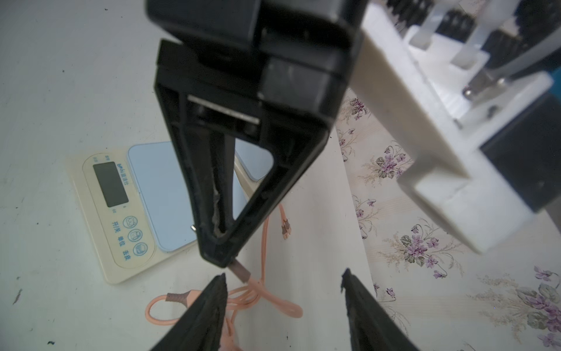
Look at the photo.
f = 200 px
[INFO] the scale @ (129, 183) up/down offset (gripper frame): Down by 21 millimetres
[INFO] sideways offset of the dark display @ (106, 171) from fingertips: Left by 194 millimetres
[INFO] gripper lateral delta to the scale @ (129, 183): Left by 176 millimetres
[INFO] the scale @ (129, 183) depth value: 224 millimetres
